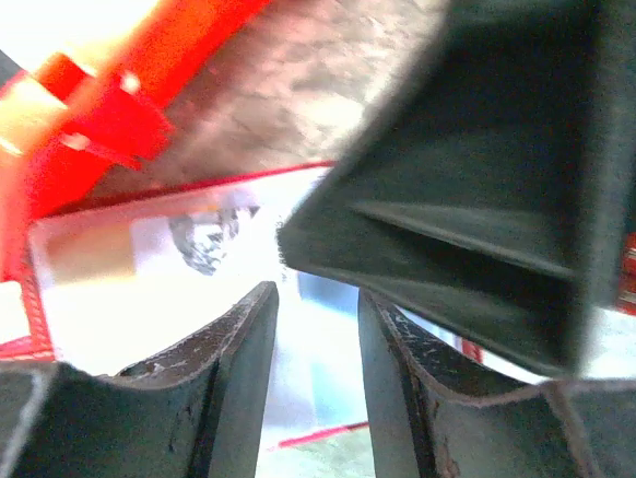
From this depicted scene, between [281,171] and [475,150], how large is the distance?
9.5 centimetres

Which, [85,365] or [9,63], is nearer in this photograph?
[9,63]

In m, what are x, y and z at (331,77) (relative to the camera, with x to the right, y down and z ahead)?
(0.005, -0.060, 0.160)

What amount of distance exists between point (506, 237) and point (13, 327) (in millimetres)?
159

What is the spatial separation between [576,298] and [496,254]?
0.047 feet

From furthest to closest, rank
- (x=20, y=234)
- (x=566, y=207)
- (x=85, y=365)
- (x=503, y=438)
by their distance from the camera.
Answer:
(x=85, y=365) → (x=20, y=234) → (x=566, y=207) → (x=503, y=438)

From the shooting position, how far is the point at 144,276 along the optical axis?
6.01 inches

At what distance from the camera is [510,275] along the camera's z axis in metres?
0.086

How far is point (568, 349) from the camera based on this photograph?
0.250 feet

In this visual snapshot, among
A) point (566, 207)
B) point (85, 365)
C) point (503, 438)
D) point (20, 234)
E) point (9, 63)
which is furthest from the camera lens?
point (85, 365)

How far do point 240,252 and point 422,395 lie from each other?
106 mm

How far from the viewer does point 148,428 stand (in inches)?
1.90

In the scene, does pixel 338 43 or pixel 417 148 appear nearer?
pixel 417 148

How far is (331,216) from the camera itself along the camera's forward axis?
0.101 meters

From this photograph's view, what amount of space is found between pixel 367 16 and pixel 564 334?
5.27 inches

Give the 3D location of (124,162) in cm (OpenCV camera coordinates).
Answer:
(-5.3, -2.1, 11.7)

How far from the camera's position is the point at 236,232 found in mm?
157

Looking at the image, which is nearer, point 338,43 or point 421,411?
point 421,411

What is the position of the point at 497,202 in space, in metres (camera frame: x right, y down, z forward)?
(0.033, -0.007, 0.077)

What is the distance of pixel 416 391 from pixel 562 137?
4.6cm

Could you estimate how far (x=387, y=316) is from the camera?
0.363ft

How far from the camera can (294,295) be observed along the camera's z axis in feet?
0.530

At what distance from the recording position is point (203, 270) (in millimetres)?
156
